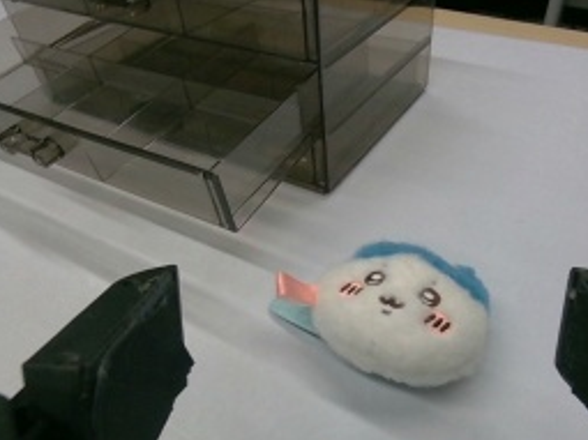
**Question:** I'm curious how wide the little plush toy is. Report lengths in cm. Roughly is fine. Reply in plain English.
**Answer:** 6 cm wide.

**Question:** Range to the little plush toy? Report lengths in cm. Roughly is fine. Reply in plain English.
**Answer:** Approximately 17 cm.

